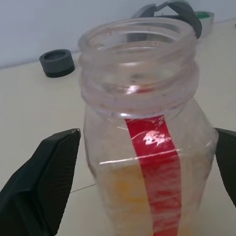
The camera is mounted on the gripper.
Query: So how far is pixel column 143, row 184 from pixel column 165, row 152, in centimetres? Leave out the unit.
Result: 1.5
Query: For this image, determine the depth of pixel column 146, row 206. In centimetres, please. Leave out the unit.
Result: 7.9
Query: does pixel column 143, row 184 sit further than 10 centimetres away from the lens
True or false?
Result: false
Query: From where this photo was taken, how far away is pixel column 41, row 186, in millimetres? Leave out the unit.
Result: 63
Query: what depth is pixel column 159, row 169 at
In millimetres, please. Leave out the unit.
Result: 71
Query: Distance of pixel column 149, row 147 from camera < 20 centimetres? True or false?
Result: true
